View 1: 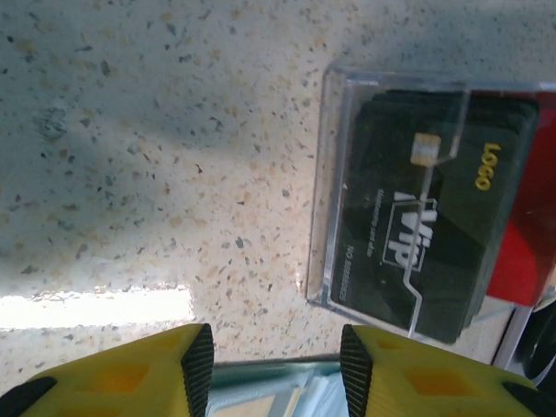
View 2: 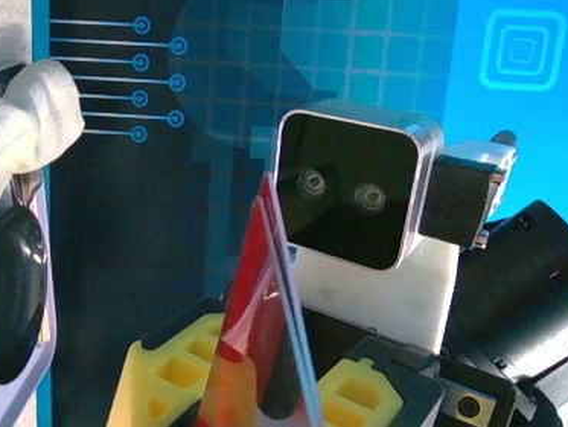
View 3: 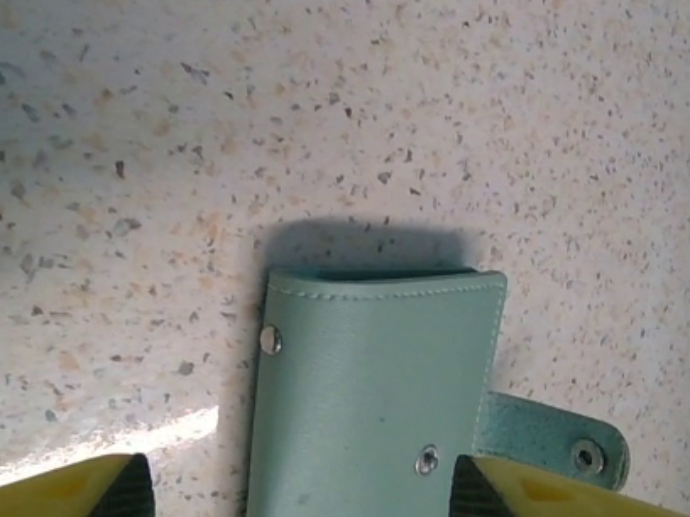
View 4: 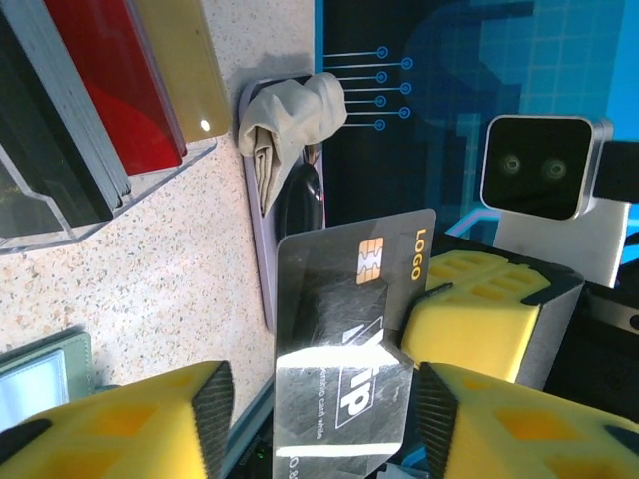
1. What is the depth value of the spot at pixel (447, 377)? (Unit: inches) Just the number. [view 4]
3.1
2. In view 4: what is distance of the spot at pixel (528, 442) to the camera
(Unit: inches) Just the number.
2.3
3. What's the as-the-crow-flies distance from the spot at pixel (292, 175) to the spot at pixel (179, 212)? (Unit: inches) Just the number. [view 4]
7.9
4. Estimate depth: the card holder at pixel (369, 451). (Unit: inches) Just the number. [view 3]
6.6
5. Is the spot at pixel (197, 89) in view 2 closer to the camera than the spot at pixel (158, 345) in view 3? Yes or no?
no
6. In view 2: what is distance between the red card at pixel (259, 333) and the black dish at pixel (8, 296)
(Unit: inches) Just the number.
18.4
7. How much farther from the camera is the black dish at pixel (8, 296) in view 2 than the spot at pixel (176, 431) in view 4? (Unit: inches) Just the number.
16.5
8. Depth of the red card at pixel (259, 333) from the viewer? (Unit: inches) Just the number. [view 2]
3.0
